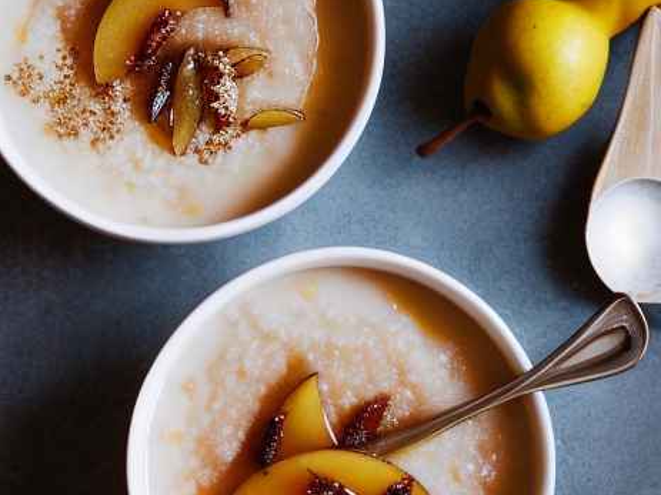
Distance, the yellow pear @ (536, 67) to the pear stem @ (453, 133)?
3.6 cm.
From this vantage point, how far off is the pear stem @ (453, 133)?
54.4 cm.
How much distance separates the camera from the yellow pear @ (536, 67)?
53.1 cm.
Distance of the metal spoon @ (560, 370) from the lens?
51.9 cm.
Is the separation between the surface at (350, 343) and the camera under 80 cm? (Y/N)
Y.
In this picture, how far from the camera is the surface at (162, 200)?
51.9 cm.
